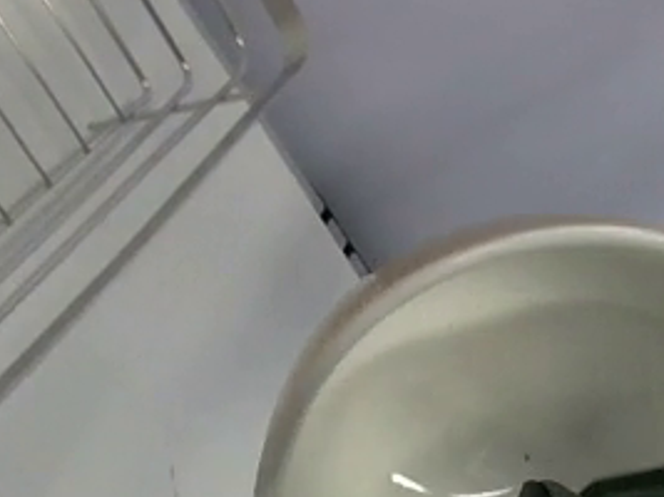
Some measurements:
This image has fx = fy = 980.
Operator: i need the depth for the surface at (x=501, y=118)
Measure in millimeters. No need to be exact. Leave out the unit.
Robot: 605
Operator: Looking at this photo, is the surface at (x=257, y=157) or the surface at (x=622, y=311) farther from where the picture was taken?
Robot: surface at (x=257, y=157)
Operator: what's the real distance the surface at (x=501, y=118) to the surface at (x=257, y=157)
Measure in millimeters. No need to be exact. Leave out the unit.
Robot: 149
